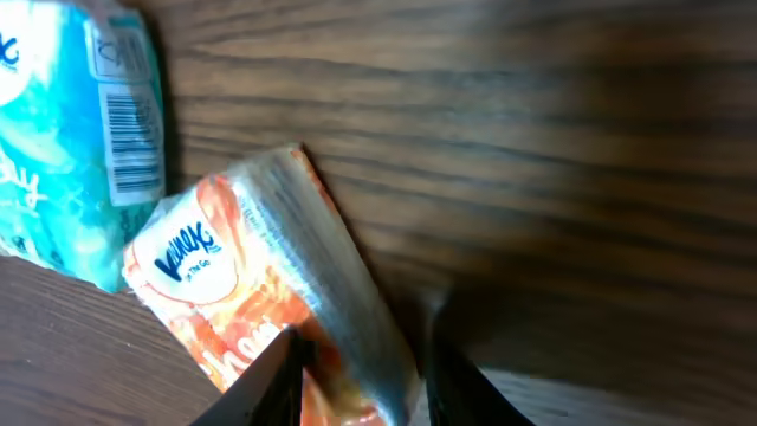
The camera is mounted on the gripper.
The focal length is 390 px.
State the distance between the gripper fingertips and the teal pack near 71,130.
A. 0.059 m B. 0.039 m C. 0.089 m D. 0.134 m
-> C
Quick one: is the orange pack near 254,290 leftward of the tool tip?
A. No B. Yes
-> B
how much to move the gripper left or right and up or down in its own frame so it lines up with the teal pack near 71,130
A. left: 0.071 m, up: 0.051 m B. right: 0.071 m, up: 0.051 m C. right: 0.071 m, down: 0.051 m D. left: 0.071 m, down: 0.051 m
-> A
